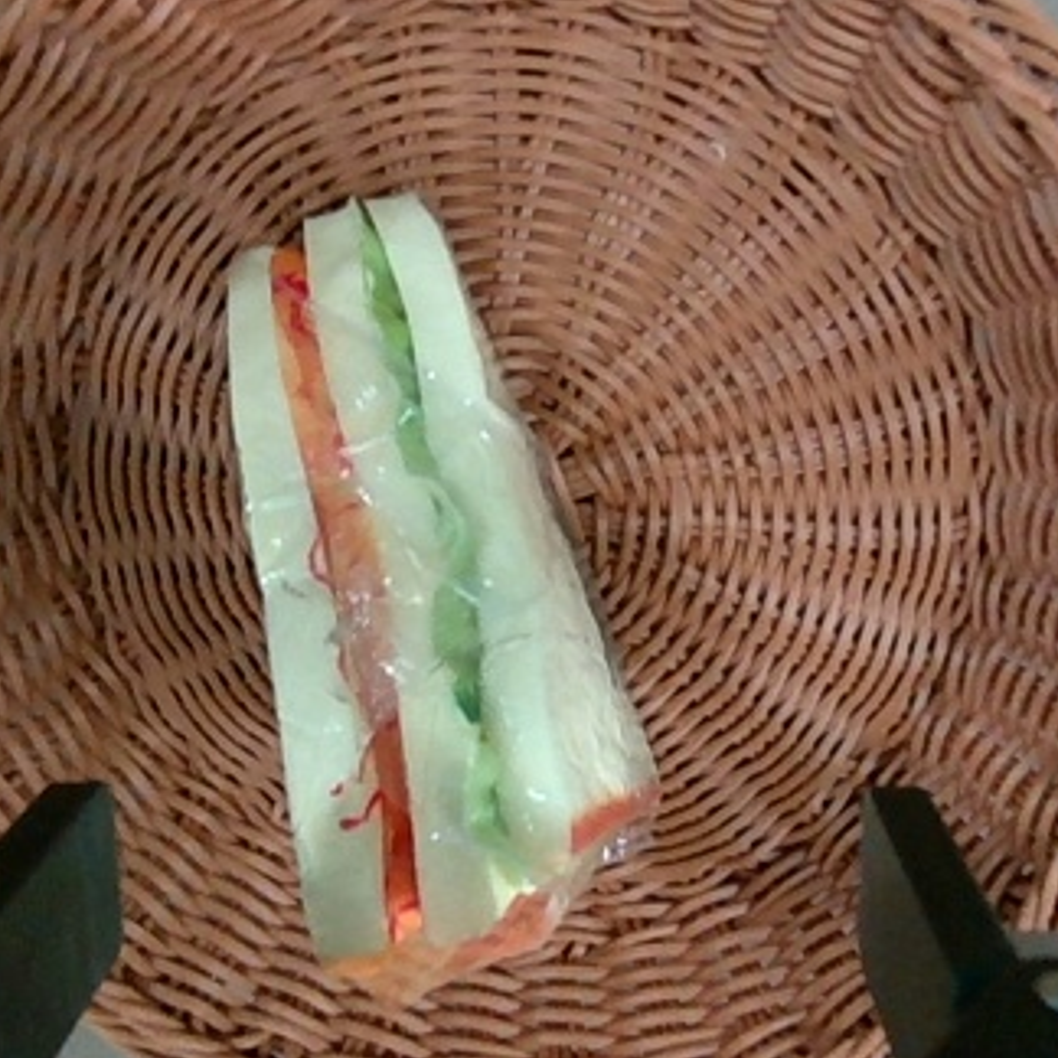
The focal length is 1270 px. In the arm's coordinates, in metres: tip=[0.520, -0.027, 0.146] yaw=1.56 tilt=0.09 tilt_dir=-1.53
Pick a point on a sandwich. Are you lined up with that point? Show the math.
Sandwich: at (419, 569)
Spot straight below the gripper: (541, 671)
Error right in the image ≈ -0.022 m
Error up in the image ≈ 0.014 m
Image right, in the arm's axes = (cos(yaw), sin(yaw)) = (cos(1.56), sin(1.56)) = (0.011, 1.000)
Image up, in the arm's axes = (-sin(yaw), cos(yaw)) = (-1.000, 0.011)
Move = error right × image right + error up × image up = -0.022 × (0.011, 1.000) + 0.014 × (-1.000, 0.011) = (-0.014, -0.022) m
Target = tip + move = (0.520, -0.027) + (-0.014, -0.022) = (0.506, -0.049) m
Distance to move = √((-0.014)² + (-0.022)²) = 0.026 m
Lined up (within 0.02 m)? 0.026 ≥ 0.02, so no
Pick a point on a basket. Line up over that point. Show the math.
Basket: at (942, 253)
Spot straight below the gripper: (541, 671)
Error right in the image ≈ 0.077 m
Error up in the image ≈ 0.063 m
Image right, in the arm's axes = (cos(yaw), sin(yaw)) = (cos(1.56), sin(1.56)) = (0.011, 1.000)
Image up, in the arm's axes = (-sin(yaw), cos(yaw)) = (-1.000, 0.011)
Move = error right × image right + error up × image up = 0.077 × (0.011, 1.000) + 0.063 × (-1.000, 0.011) = (-0.062, 0.078) m
Target = tip + move = (0.520, -0.027) + (-0.062, 0.078) = (0.458, 0.051) m
Distance to move = √((-0.062)² + 0.078²) = 0.100 m
Already lined up (within 0.02 m)? 0.100 ≥ 0.02, so no
